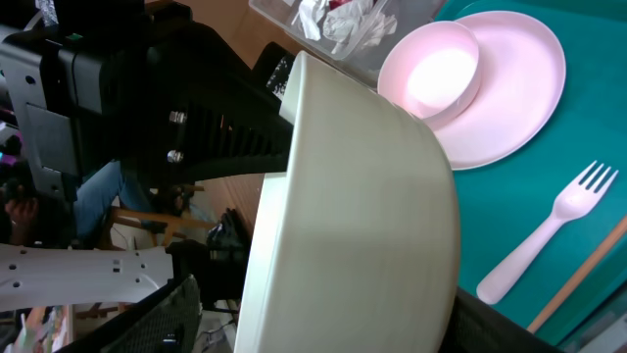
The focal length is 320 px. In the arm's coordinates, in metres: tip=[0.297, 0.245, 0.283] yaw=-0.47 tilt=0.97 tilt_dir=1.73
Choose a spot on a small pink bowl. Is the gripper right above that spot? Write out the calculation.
Small pink bowl: pixel (437, 79)
Spot straight below the gripper: (504, 281)
Gap right in the picture ≈ -0.036 m
Gap up in the picture ≈ 0.235 m
Picture right, in the arm's axes = (cos(yaw), sin(yaw)) = (cos(-0.47), sin(-0.47)) = (0.892, -0.453)
Picture up, in the arm's axes = (-sin(yaw), cos(yaw)) = (0.453, 0.892)
Move = gap right × picture right + gap up × picture up = -0.036 × (0.892, -0.453) + 0.235 × (0.453, 0.892) = (0.074, 0.226) m
Goal = tip + move = (0.297, 0.245) + (0.074, 0.226) = (0.371, 0.471) m
Length of the move = √(0.074² + 0.226²) = 0.238 m
Lined up (within 0.02 m)? 0.238 ≥ 0.02, so no
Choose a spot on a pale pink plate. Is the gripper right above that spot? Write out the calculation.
Pale pink plate: pixel (518, 88)
Spot straight below the gripper: (504, 281)
Gap right in the picture ≈ 0.043 m
Gap up in the picture ≈ 0.190 m
Picture right, in the arm's axes = (cos(yaw), sin(yaw)) = (cos(-0.47), sin(-0.47)) = (0.892, -0.453)
Picture up, in the arm's axes = (-sin(yaw), cos(yaw)) = (0.453, 0.892)
Move = gap right × picture right + gap up × picture up = 0.043 × (0.892, -0.453) + 0.190 × (0.453, 0.892) = (0.124, 0.150) m
Goal = tip + move = (0.297, 0.245) + (0.124, 0.150) = (0.421, 0.395) m
Length of the move = √(0.124² + 0.150²) = 0.195 m
Lined up (within 0.02 m)? 0.195 ≥ 0.02, so no
